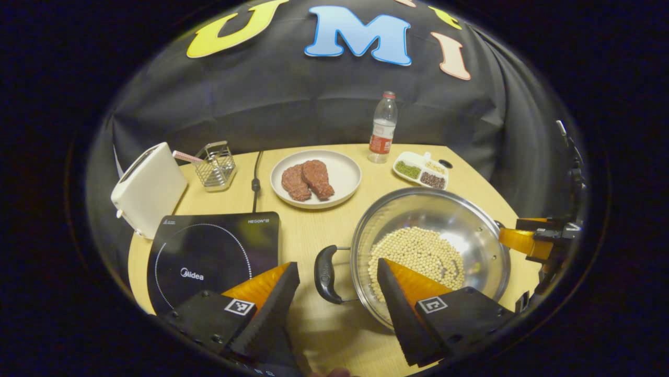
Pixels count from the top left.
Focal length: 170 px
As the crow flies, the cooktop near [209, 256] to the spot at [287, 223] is 16.4 centimeters.
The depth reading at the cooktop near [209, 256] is 17.3 centimeters.
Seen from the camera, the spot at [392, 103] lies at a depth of 35.4 centimeters.
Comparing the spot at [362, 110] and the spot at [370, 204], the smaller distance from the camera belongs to the spot at [370, 204].
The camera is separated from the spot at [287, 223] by 30.3 centimeters.
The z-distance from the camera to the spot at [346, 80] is 39.5 centimeters.
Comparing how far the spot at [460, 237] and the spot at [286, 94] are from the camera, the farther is the spot at [286, 94].
